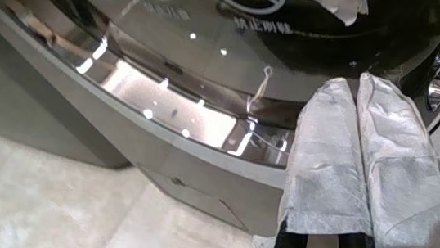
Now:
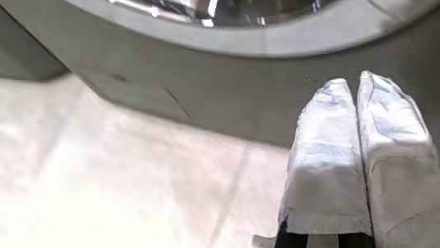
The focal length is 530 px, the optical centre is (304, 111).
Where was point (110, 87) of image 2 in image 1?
[170, 186]
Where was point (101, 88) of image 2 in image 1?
[163, 186]
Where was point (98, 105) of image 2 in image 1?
[161, 199]
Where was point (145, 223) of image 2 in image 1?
out of view
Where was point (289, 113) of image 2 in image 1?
hidden
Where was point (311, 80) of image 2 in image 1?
hidden
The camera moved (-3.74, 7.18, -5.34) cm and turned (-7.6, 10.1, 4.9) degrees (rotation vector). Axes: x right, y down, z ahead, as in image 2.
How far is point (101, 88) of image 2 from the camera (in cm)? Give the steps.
In image 1: (163, 186)
Lens distortion: small
Without the rotation = (163, 186) rotated by (7.6, -10.1, -4.9) degrees = (64, 134)
Disparity in y = 134 − 88 = 46 px
Pixels from centre = 134 − 111 = 23 px
Depth = (focal length × move down − pixels from centre × move ahead) / disparity = (530 × 7.18 − 23 × (-5.34)) / 46 = (3805.4 − (-122.82)) / 46 = 3928.22 / 46 = 85.4 cm
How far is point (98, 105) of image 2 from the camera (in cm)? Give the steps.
In image 1: (161, 199)
Lens distortion: small
Without the rotation = (161, 199) rotated by (7.6, -10.1, -4.9) degrees = (63, 148)
Disparity in y = 148 − 105 = 43 px
Pixels from centre = 148 − 111 = 37 px
Depth = (focal length × move down − pixels from centre × move ahead) / disparity = (530 × 7.18 − 37 × (-5.34)) / 43 = (3805.4 − (-197.58)) / 43 = 4002.98 / 43 = 93.1 cm
